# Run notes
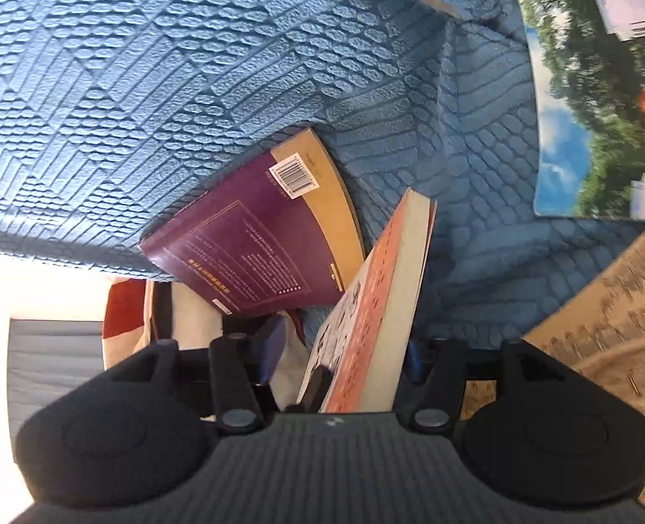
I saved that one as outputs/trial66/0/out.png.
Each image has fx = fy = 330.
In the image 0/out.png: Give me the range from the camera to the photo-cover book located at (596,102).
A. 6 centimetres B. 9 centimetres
B.
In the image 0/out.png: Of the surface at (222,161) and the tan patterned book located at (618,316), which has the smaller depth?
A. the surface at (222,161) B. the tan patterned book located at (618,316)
B.
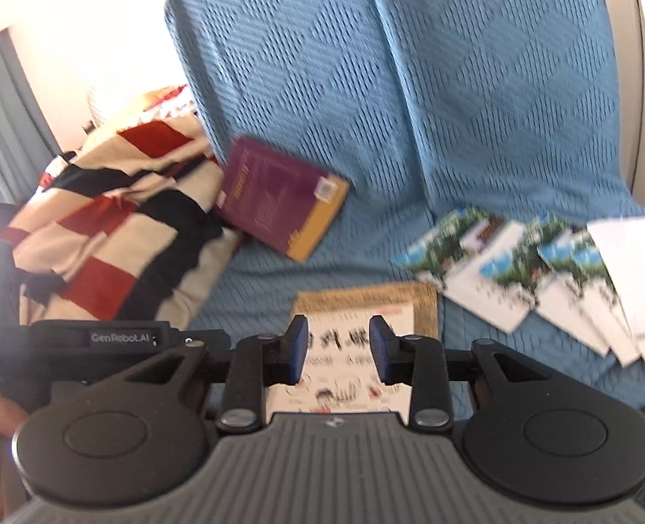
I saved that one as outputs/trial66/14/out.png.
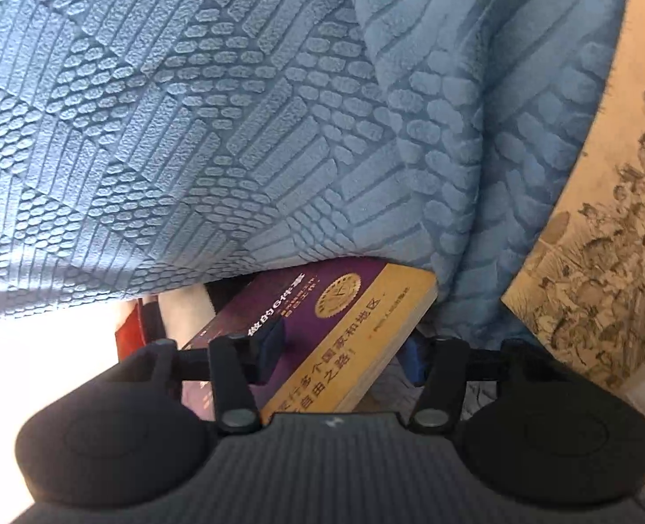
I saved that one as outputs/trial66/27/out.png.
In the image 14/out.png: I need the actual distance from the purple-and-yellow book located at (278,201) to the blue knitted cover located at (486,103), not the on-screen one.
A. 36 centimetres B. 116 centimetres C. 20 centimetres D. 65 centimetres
A.
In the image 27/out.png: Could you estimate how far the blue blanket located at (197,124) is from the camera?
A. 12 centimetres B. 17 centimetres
B.
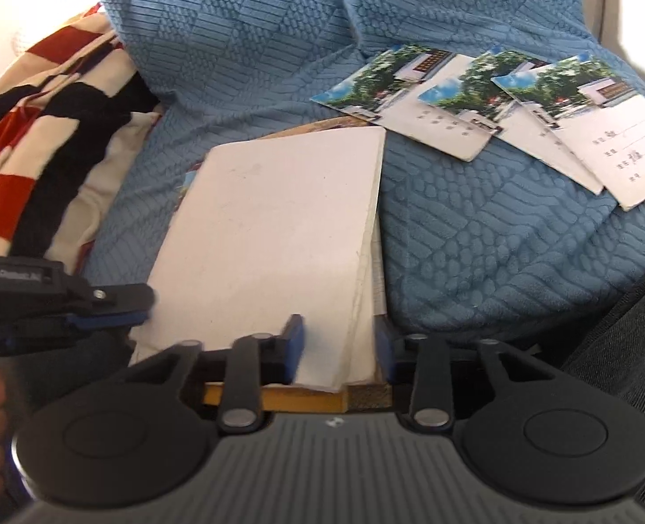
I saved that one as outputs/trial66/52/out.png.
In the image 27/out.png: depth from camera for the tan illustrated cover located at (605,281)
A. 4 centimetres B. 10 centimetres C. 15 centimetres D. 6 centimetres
D.
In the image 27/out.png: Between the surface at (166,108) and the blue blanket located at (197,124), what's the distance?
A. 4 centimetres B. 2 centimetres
B.
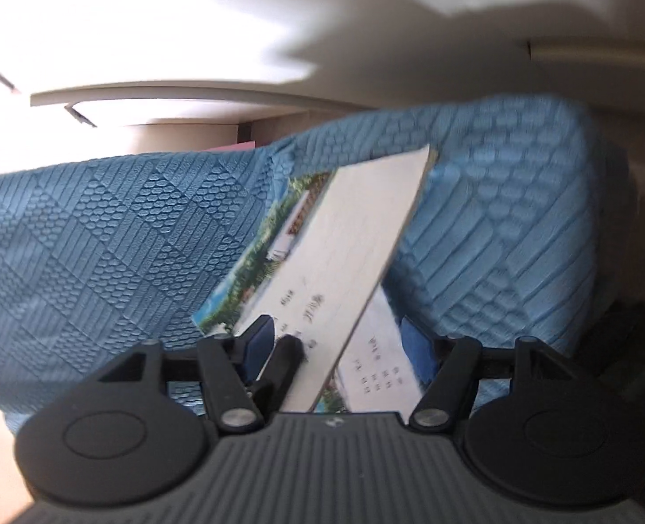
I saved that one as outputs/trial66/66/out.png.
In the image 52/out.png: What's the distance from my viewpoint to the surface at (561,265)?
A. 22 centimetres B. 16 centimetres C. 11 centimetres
B.
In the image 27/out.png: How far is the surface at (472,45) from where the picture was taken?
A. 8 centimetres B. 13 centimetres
A.
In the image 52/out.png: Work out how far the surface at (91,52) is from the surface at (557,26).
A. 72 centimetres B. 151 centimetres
A.
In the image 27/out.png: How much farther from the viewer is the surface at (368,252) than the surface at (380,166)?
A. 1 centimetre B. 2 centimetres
B.
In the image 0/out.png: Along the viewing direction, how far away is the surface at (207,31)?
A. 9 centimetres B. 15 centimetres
B.
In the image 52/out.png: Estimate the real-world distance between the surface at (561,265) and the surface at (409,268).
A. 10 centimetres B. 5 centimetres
A.
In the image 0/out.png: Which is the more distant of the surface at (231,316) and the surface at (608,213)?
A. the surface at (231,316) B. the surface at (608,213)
A.
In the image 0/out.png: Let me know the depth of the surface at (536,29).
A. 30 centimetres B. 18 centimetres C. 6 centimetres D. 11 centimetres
D.
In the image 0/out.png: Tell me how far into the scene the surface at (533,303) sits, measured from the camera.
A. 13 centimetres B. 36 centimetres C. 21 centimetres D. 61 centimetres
A.
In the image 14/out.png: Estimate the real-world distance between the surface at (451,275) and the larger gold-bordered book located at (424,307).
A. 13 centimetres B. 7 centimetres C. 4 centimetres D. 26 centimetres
B.
